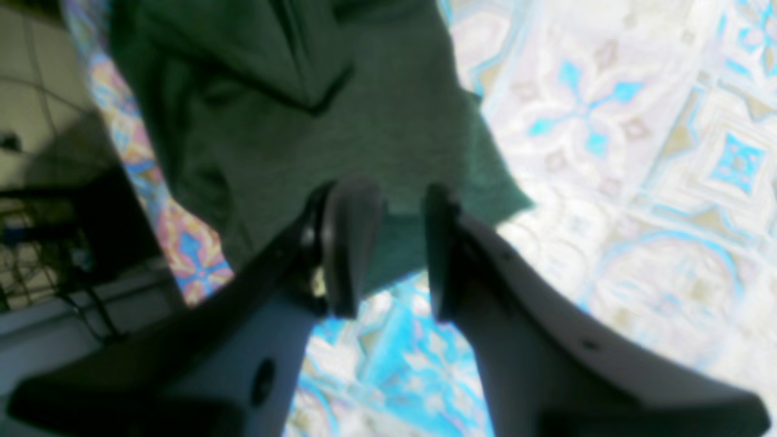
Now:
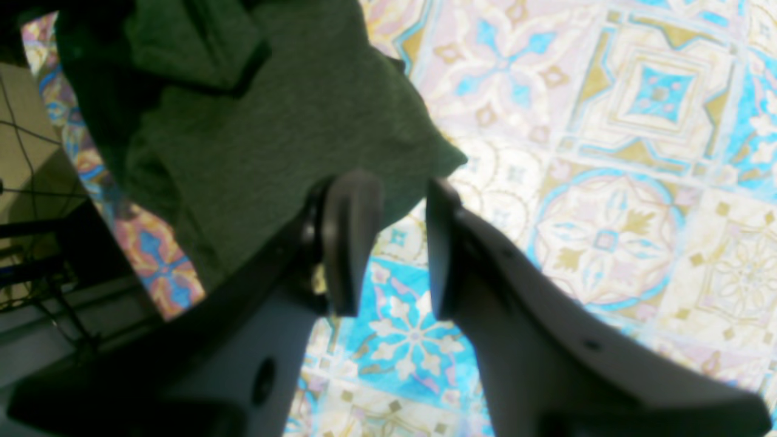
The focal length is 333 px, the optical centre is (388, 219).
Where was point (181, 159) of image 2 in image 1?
[238, 171]
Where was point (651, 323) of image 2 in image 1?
hidden
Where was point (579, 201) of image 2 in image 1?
[642, 262]
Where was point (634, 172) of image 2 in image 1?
[706, 240]
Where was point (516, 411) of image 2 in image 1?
on the gripper
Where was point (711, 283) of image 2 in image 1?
[767, 363]
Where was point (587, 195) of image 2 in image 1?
[652, 257]
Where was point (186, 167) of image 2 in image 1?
[242, 179]
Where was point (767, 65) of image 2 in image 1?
out of view
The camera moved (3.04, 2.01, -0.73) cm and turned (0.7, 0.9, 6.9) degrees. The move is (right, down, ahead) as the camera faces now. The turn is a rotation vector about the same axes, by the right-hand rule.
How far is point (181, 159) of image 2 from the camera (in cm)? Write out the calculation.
Same point in image 1: (238, 171)
Lens distortion: small
With the camera's turn undone = (238, 171) rotated by (-0.7, -0.9, -6.9) degrees = (227, 194)
Shift in x = 227 − 181 = 46 px
Pixels from centre = 227 − 388 = -161 px
Depth = (focal length × move right − pixels from centre × move ahead) ÷ shift = (333 × 3.04 − (-161) × (-0.73)) ÷ 46 = (1012.32 − 117.53) ÷ 46 = 894.79 ÷ 46 = 19.5 cm
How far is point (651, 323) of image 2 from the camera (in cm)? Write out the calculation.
Same point in image 1: hidden, so can't triangulate
Depth by eye ≈ 20.2 cm
